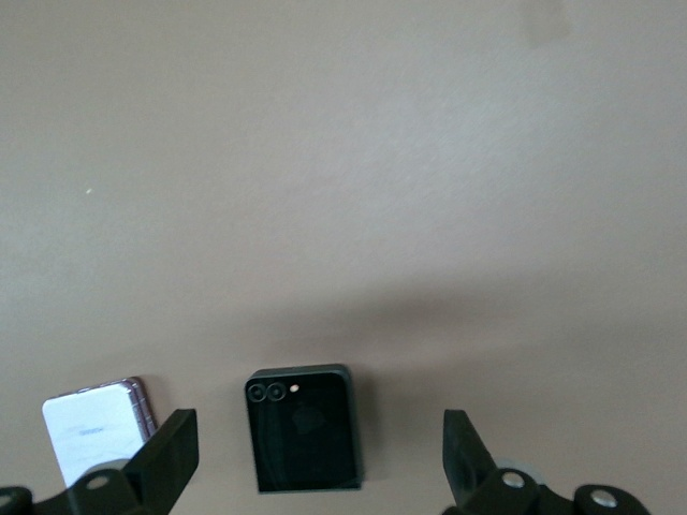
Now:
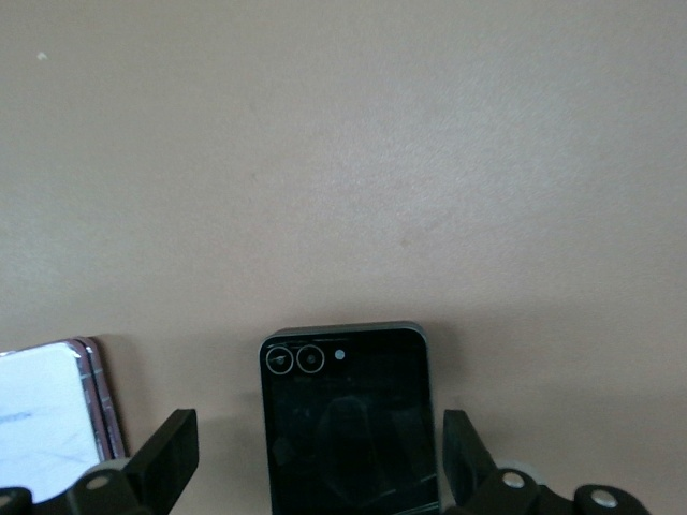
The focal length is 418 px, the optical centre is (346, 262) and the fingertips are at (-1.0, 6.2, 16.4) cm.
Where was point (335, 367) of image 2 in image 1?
[292, 396]
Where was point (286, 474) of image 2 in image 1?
[265, 464]
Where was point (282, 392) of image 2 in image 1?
[260, 412]
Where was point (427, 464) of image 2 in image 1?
[350, 455]
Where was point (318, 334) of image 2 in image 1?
[279, 376]
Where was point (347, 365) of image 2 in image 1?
[299, 394]
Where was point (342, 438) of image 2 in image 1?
[299, 440]
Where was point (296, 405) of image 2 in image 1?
[269, 420]
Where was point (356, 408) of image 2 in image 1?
[306, 421]
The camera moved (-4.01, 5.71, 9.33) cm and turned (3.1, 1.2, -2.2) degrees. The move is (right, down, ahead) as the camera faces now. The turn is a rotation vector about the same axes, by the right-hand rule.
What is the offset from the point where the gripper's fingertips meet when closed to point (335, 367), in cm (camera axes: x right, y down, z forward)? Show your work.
Same point in image 1: (292, 396)
Lens distortion: small
Without the rotation = (292, 396) rotated by (-3.1, -1.2, 2.2) degrees = (276, 419)
Shift in x = 276 − 335 = -59 px
Pixels from centre = 276 − 346 = -70 px
Depth = (focal length × move right − pixels from centre × move ahead) ÷ shift = (418 × (-4.01) − (-70) × 9.33) ÷ (-59) = (-1676.18 − (-653.1)) ÷ (-59) = -1023.08 ÷ (-59) = 17.3 cm
Right of the camera = (x − centre x) × depth ÷ focal length = (335 − 346) × 17.3 ÷ 418 = -0.5 cm
Down from the camera = (y − centre y) × depth ÷ focal length = (367 − 262) × 17.3 ÷ 418 = 4.3 cm
Offset = (right, down, depth) − fingertips = (-0.5, 4.3, 17.3) − (-1.0, 6.2, 16.4) = (0.5, -1.9, 0.9) cm
Would closing now pinch that exact spot? maybe
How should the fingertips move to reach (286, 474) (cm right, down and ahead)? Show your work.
Same point in image 1: (265, 464)
Lens distortion: small
Without the rotation = (265, 464) rotated by (-3.1, -1.2, 2.2) degrees = (245, 490)
Shift in x = 245 − 286 = -41 px
Pixels from centre = 245 − 346 = -101 px
Depth = (focal length × move right − pixels from centre × move ahead) ÷ shift = (418 × (-4.01) − (-101) × 9.33) ÷ (-41) = (-1676.18 − (-942.33)) ÷ (-41) = -733.85 ÷ (-41) = 17.9 cm
Right of the camera ≈ -2.6 cm
Down from the camera ≈ 9.2 cm
Offset = (right, down, depth) − fingertips = (-2.6, 9.2, 17.9) − (-1.0, 6.2, 16.4) = (-1.6, 3.0, 1.5) cm
Would closing now pinch that exact spot? no
